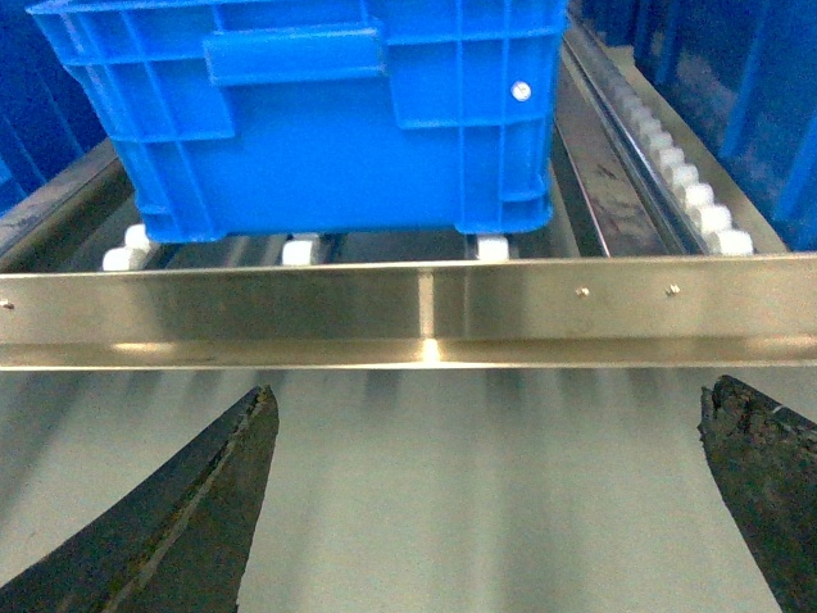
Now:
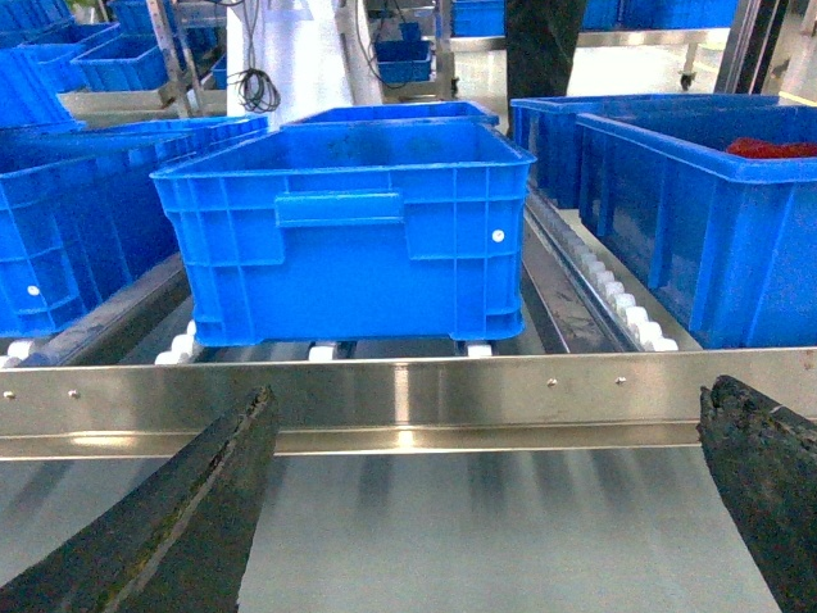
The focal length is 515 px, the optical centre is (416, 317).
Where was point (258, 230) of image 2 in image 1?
[192, 90]
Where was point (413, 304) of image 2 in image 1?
[407, 188]
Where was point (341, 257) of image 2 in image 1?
[308, 126]
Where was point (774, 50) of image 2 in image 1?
out of view
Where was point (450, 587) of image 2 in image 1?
[460, 483]
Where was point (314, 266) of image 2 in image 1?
[274, 139]
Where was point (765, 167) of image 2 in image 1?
out of view
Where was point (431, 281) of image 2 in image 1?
[430, 158]
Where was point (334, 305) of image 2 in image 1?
[306, 191]
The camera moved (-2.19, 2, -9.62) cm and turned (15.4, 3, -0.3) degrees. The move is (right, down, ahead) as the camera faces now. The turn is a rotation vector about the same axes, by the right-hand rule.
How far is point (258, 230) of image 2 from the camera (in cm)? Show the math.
In image 1: (192, 90)
Lens distortion: small
With the camera's turn undone = (192, 90) rotated by (-15.4, -3, 0.3) degrees = (179, 237)
Disparity in x = 179 - 258 = -79 px
Pixels from centre = 179 - 416 = -237 px
Depth = (focal length · move right - pixels from centre · move ahead) / disparity = (515 · (-2.19) - (-237) · (-9.62)) / (-79) = (-1127.85 - 2279.94) / (-79) = -3407.79 / (-79) = 43.1 cm
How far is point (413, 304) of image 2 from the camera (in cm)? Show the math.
In image 1: (407, 188)
Lens distortion: small
With the camera's turn undone = (407, 188) rotated by (-15.4, -3, 0.3) degrees = (381, 329)
Disparity in x = 381 - 413 = -32 px
Pixels from centre = 381 - 416 = -35 px
Depth = (focal length · move right - pixels from centre · move ahead) / disparity = (515 · (-2.19) - (-35) · (-9.62)) / (-32) = (-1127.85 - 336.7) / (-32) = -1464.55 / (-32) = 45.8 cm
